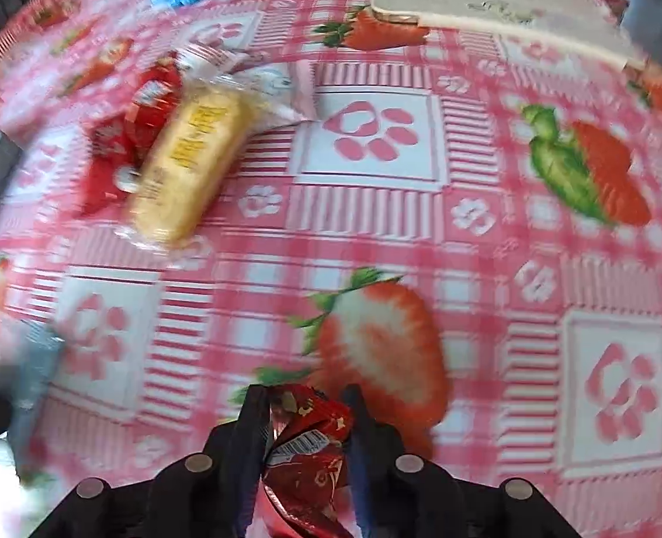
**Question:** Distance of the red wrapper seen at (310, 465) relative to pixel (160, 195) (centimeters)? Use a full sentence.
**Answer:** The straight-line distance between pixel (160, 195) and the red wrapper seen at (310, 465) is 13.2 centimeters.

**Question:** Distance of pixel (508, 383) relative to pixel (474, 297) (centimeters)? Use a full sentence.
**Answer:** The straight-line distance between pixel (474, 297) and pixel (508, 383) is 3.8 centimeters.

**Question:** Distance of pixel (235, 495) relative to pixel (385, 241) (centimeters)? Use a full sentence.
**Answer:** The straight-line distance between pixel (385, 241) and pixel (235, 495) is 11.4 centimeters.

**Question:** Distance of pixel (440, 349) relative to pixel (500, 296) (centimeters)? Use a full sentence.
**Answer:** The straight-line distance between pixel (500, 296) and pixel (440, 349) is 3.5 centimeters.

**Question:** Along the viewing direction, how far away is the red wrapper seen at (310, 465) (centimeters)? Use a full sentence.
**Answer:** The range from the camera to the red wrapper seen at (310, 465) is 9.2 centimeters.

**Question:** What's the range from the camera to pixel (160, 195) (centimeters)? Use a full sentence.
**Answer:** Seen from the camera, pixel (160, 195) lies at a depth of 15.2 centimeters.

